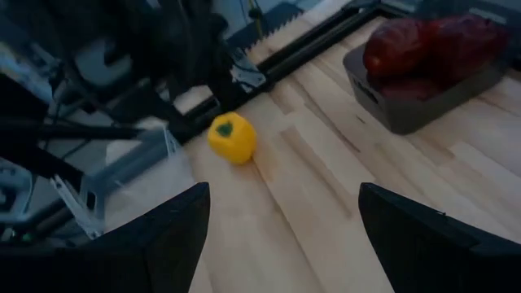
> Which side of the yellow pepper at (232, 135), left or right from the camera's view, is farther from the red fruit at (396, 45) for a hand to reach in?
left
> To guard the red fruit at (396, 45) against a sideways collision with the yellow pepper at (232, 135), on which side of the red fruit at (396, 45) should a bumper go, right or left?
left
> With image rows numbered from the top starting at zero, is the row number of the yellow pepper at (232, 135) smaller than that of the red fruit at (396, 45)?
no
